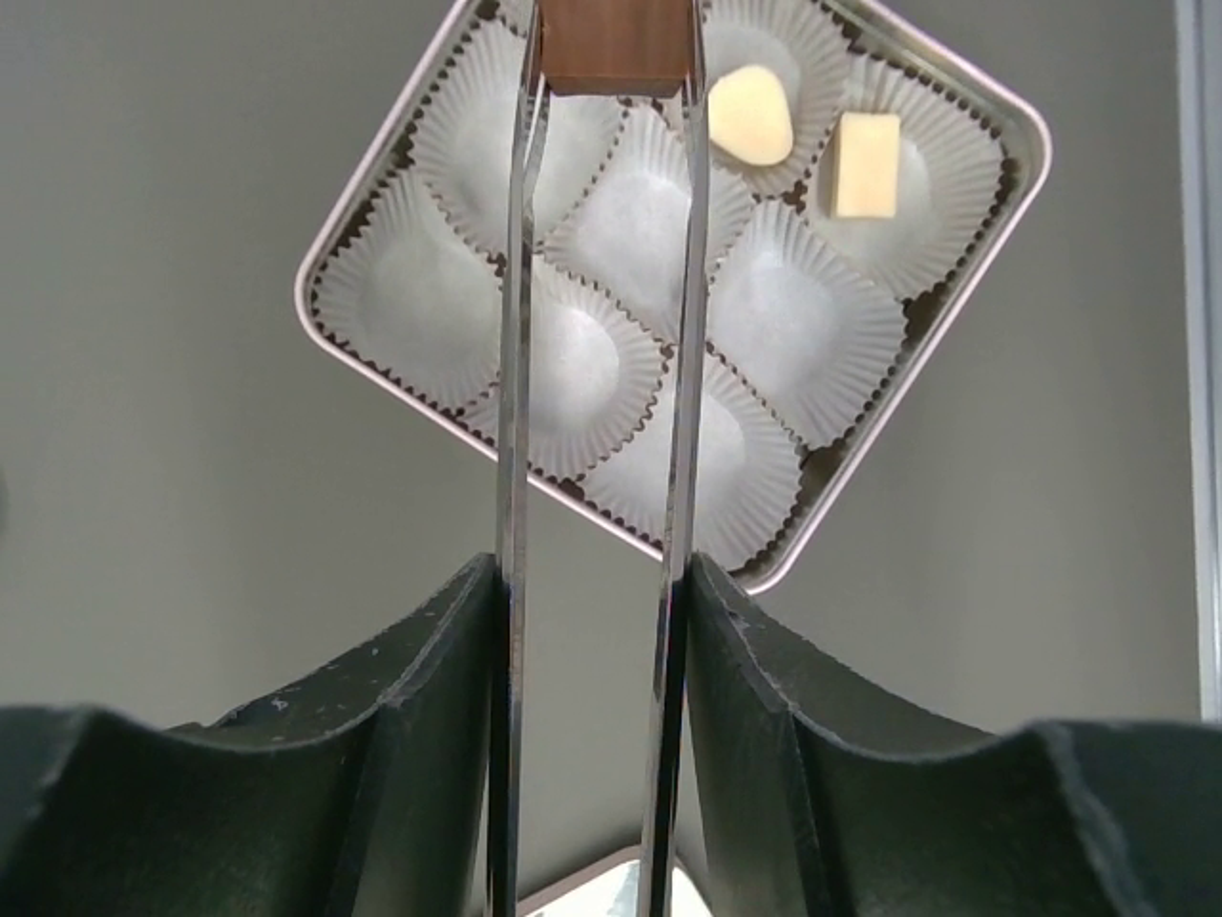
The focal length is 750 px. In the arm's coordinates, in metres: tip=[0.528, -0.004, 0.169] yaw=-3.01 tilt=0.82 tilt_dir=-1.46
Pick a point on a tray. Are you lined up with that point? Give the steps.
Tray: pixel (875, 29)
Going straight down, the gripper lands at: (587, 512)
Gap right in the picture ≈ 0.093 m
Gap up in the picture ≈ 0.158 m
Picture right, in the arm's axes = (cos(yaw), sin(yaw)) = (cos(-3.01), sin(-3.01)) = (-0.991, -0.131)
Picture up, in the arm's axes = (-sin(yaw), cos(yaw)) = (0.131, -0.991)
Move = gap right × picture right + gap up × picture up = 0.093 × (-0.991, -0.131) + 0.158 × (0.131, -0.991) = (-0.071, -0.169) m
Target = tip + move = (0.528, -0.004) + (-0.071, -0.169) = (0.457, -0.173) m
Length of the move = √((-0.071)² + (-0.169)²) = 0.183 m
Lined up (within 0.02 m)? 0.183 ≥ 0.02, so no
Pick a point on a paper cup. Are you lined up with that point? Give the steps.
Paper cup: pixel (409, 295)
Going straight down, the gripper lands at: (587, 512)
Gap right in the picture ≈ -0.066 m
Gap up in the picture ≈ 0.075 m
Picture right, in the arm's axes = (cos(yaw), sin(yaw)) = (cos(-3.01), sin(-3.01)) = (-0.991, -0.131)
Picture up, in the arm's axes = (-sin(yaw), cos(yaw)) = (0.131, -0.991)
Move = gap right × picture right + gap up × picture up = -0.066 × (-0.991, -0.131) + 0.075 × (0.131, -0.991) = (0.075, -0.066) m
Target = tip + move = (0.528, -0.004) + (0.075, -0.066) = (0.603, -0.070) m
Length of the move = √(0.075² + (-0.066)²) = 0.100 m
Lined up (within 0.02 m)? 0.100 ≥ 0.02, so no
